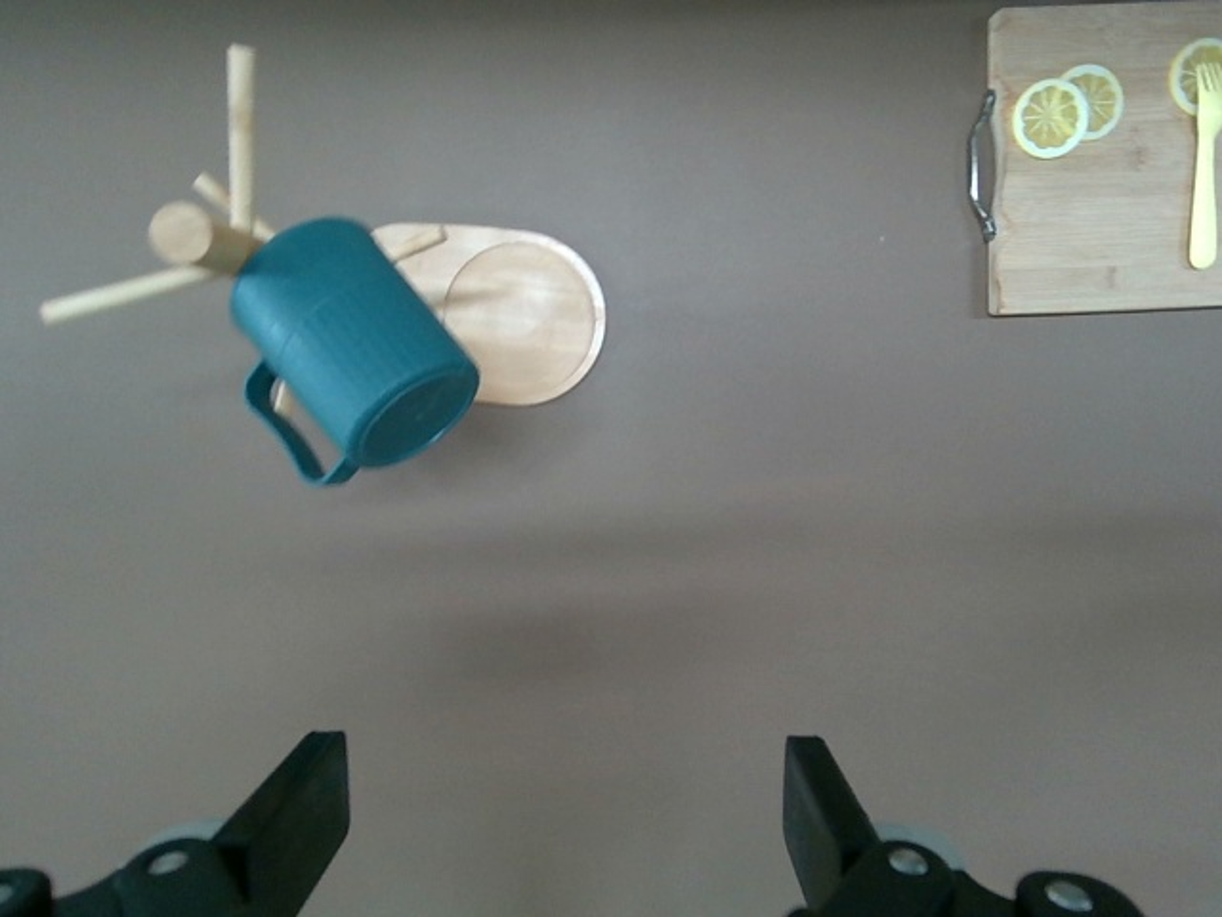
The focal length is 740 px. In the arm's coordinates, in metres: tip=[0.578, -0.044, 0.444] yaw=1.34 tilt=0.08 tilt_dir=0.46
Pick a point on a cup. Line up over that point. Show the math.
Cup: pixel (352, 348)
Spot straight below the gripper: (577, 462)
Error right in the picture ≈ -0.094 m
Error up in the picture ≈ 0.091 m
Picture right, in the arm's axes = (cos(yaw), sin(yaw)) = (cos(1.34), sin(1.34)) = (0.229, 0.973)
Picture up, in the arm's axes = (-sin(yaw), cos(yaw)) = (-0.973, 0.229)
Move = error right × picture right + error up × picture up = -0.094 × (0.229, 0.973) + 0.091 × (-0.973, 0.229) = (-0.110, -0.071) m
Target = tip + move = (0.578, -0.044) + (-0.110, -0.071) = (0.468, -0.115) m
Length of the move = √((-0.110)² + (-0.071)²) = 0.131 m
Lined up already (within 0.02 m)? 0.131 ≥ 0.02, so no
